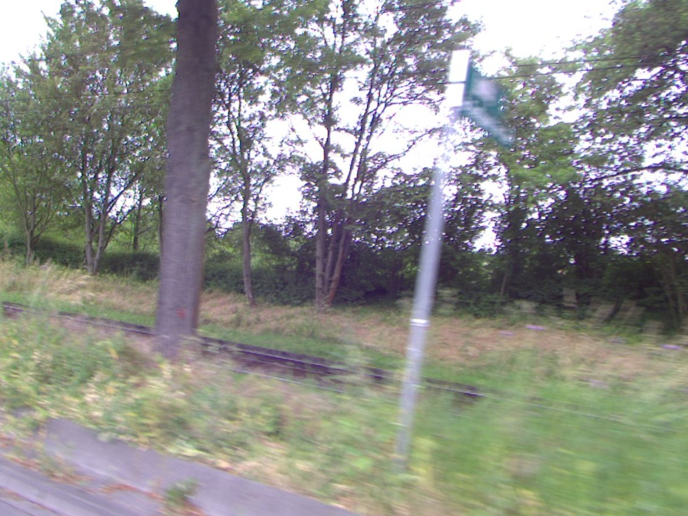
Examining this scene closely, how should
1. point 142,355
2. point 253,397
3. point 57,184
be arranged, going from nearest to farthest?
1. point 253,397
2. point 142,355
3. point 57,184

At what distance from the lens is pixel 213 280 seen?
84.5ft

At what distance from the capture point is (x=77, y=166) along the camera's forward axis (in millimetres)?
26311

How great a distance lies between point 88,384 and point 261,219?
917 inches

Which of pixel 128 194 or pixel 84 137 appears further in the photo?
pixel 128 194

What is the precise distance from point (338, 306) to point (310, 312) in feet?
7.60

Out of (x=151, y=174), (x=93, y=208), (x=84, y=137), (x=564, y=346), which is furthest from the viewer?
(x=93, y=208)

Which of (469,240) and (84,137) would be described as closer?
(469,240)

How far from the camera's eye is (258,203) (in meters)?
24.3

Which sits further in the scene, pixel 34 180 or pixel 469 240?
pixel 34 180

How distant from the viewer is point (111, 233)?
28033mm

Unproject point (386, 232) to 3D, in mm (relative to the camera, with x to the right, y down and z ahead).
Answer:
(1691, -973, 25874)

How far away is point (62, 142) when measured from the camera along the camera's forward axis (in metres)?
28.3

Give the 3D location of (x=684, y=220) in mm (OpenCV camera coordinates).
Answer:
(9108, -939, 17738)

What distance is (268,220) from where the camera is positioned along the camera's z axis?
27.2 meters

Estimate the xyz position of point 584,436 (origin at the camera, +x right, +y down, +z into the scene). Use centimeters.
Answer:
(128, 92, 339)

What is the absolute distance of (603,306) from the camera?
2119 centimetres

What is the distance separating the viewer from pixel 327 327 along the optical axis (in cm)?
1944

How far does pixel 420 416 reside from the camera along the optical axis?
4.75 metres

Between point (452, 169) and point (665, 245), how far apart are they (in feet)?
55.3

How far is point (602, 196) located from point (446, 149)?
1622 cm

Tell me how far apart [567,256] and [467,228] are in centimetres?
419

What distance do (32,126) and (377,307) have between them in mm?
16616
